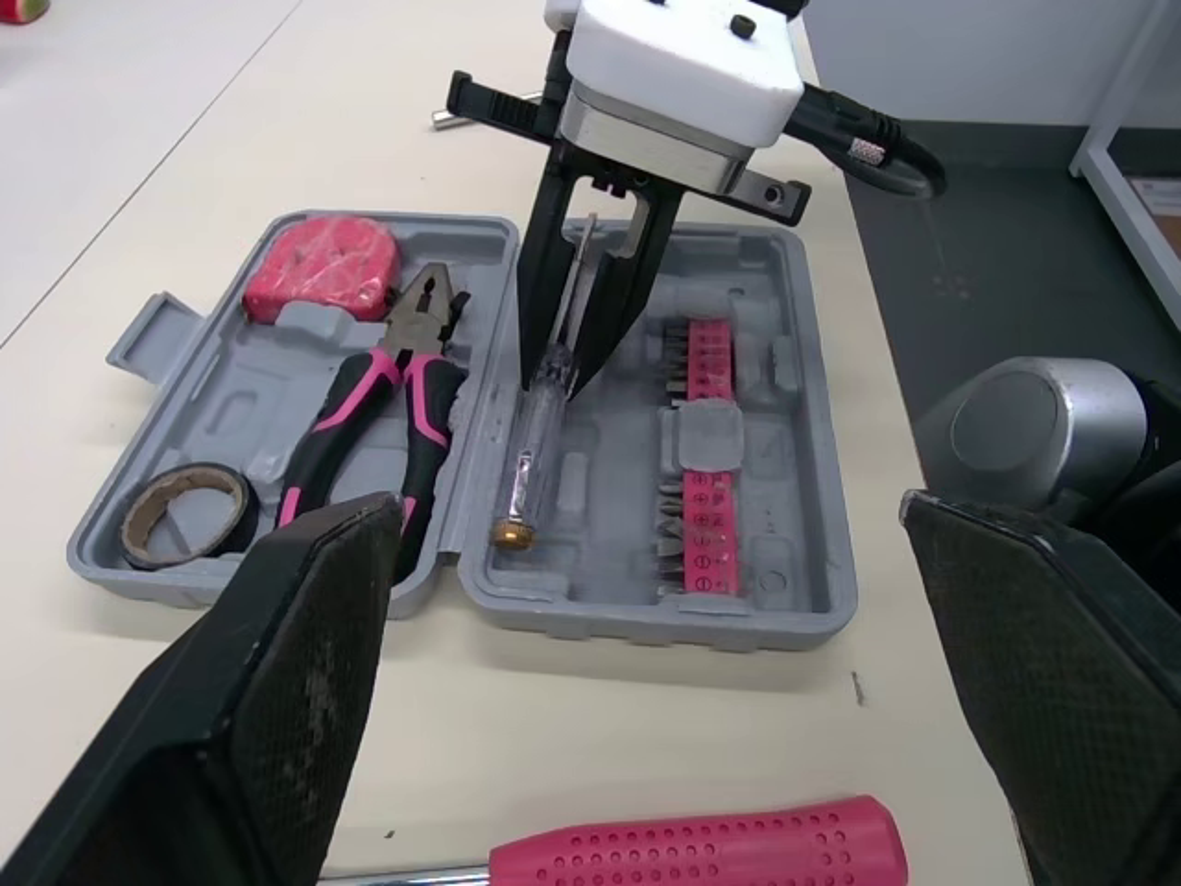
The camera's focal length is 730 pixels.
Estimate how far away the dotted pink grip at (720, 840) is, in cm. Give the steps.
Actual size ≈ 9.4 cm
Edge pixels: (519, 840), (899, 840)
Size in pixels = 899 - 519 = 380 px
Depth = focal length * actual size / size in pixels = 730 * 9.4 / 380 = 18.1 cm
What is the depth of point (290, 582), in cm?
6.8
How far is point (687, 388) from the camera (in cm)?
26.8
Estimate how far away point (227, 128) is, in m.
0.44
